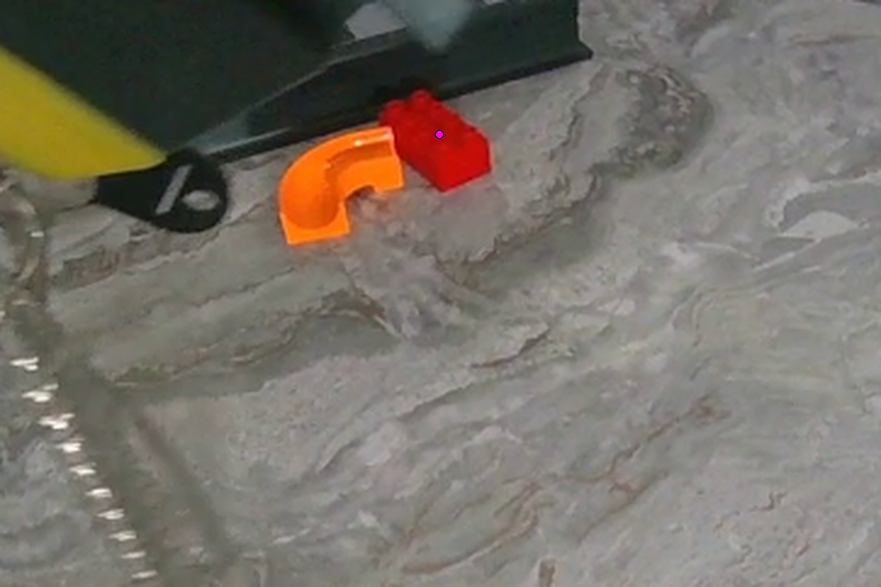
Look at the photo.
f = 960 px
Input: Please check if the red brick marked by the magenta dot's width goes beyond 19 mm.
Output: Yes.
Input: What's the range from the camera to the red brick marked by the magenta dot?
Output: Around 496 mm.
